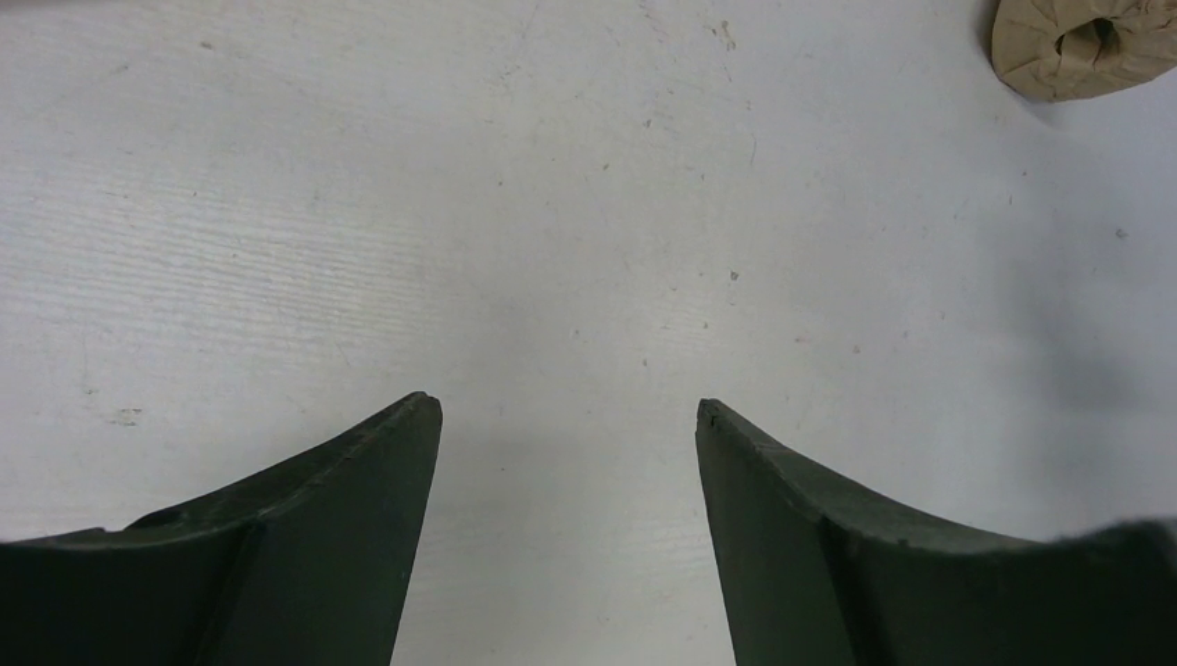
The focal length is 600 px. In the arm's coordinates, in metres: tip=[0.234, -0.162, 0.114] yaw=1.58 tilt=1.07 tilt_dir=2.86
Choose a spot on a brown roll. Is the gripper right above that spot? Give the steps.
Brown roll: at (1080, 49)
Going straight down, the gripper lands at: (458, 407)
Error right in the image ≈ 0.380 m
Error up in the image ≈ 0.230 m
Image right, in the arm's axes = (cos(yaw), sin(yaw)) = (cos(1.58), sin(1.58)) = (-0.009, 1.000)
Image up, in the arm's axes = (-sin(yaw), cos(yaw)) = (-1.000, -0.009)
Move = error right × image right + error up × image up = 0.380 × (-0.009, 1.000) + 0.230 × (-1.000, -0.009) = (-0.233, 0.378) m
Goal = tip + move = (0.234, -0.162) + (-0.233, 0.378) = (0.001, 0.216) m
Distance to move = √((-0.233)² + 0.378²) = 0.444 m
Lined up (within 0.02 m)? 0.444 ≥ 0.02, so no
